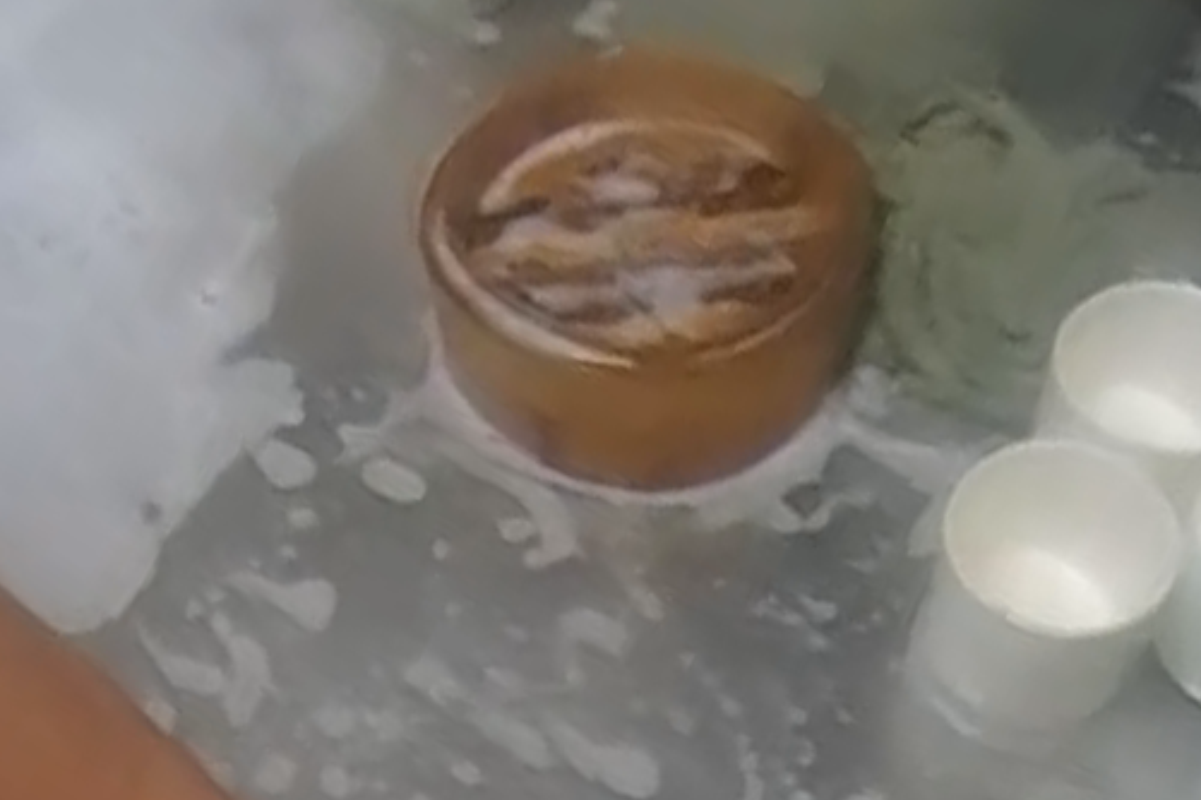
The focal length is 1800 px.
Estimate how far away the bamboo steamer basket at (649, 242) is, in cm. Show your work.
Opposite edges: (419, 254), (879, 254)
Real size: about 15.7 cm
Size in the image = 879 - 419 = 460 px
Depth = focal length * real size / size in the image = 1800 * 15.7 / 460 = 61.4 cm
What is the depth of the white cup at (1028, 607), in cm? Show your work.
Opposite edges: (1104, 447), (980, 734)
Real size: about 9.3 cm
Size in the image = sqrt((1104 - 980)^2 + (734 - 447)^2) = 313 px
Depth = focal length * real size / size in the image = 1800 * 9.3 / 313 = 53.5 cm
